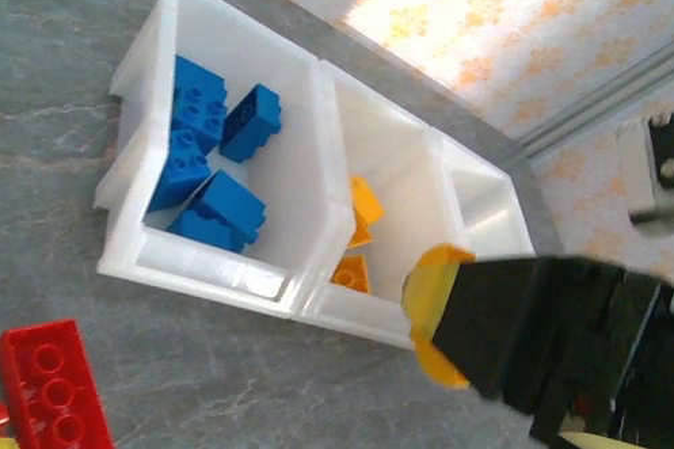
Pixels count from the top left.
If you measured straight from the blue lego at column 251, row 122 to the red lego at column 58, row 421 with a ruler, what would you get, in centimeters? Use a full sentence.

Taking depth into account, the blue lego at column 251, row 122 and the red lego at column 58, row 421 are 22.2 centimeters apart.

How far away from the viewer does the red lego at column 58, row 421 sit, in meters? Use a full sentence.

Looking through the camera, the red lego at column 58, row 421 is about 0.225 meters away.

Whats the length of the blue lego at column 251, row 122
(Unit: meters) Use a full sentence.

At its longest, the blue lego at column 251, row 122 measures roughly 0.056 meters.

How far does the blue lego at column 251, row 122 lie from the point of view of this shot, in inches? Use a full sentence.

The distance from the camera to the blue lego at column 251, row 122 is 14.0 inches.

